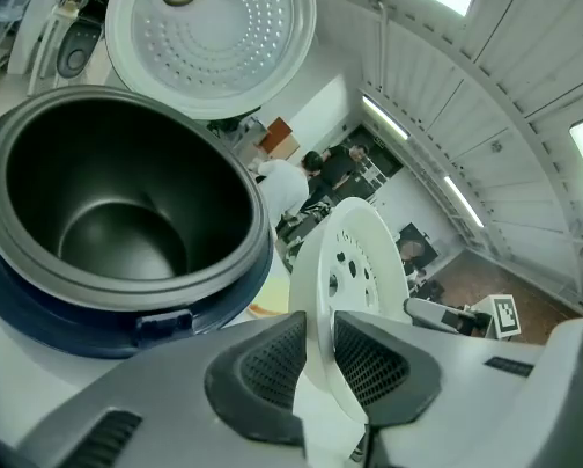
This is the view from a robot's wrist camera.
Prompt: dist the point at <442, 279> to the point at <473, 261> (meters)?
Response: Looks like 0.95 m.

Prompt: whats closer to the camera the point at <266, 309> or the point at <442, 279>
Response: The point at <266, 309> is nearer the lens.

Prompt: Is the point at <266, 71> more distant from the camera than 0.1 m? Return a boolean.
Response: True

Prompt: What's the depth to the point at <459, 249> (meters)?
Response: I'd estimate 3.52 m.

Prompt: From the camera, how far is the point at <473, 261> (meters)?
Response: Estimated at 2.94 m.

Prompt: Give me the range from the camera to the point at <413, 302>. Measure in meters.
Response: Estimated at 0.19 m.

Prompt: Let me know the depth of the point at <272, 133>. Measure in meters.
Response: 2.89 m.

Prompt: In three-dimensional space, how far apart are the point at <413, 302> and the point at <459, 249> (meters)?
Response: 5.58 m or so.

